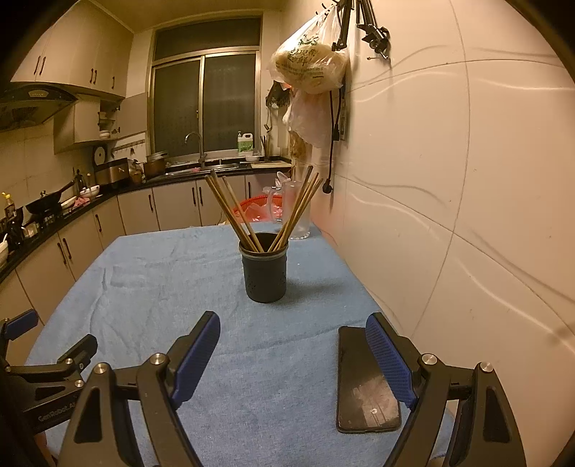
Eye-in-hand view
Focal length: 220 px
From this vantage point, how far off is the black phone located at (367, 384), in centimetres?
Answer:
22 centimetres
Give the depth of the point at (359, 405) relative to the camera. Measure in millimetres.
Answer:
199 millimetres
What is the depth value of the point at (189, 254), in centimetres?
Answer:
51 centimetres
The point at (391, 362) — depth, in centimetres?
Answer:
8 centimetres
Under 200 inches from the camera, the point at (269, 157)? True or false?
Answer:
True
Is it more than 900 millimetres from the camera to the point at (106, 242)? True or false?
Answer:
True
